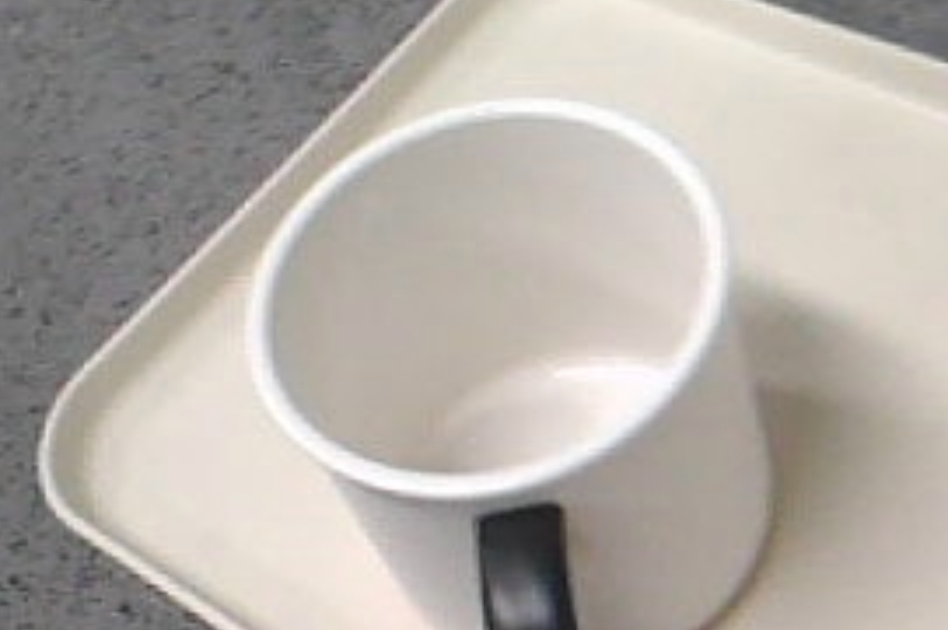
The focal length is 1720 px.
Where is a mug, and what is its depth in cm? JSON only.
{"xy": [494, 337], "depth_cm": 40.4}
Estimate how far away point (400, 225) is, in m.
0.358
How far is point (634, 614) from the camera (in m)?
0.340
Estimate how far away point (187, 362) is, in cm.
44.2
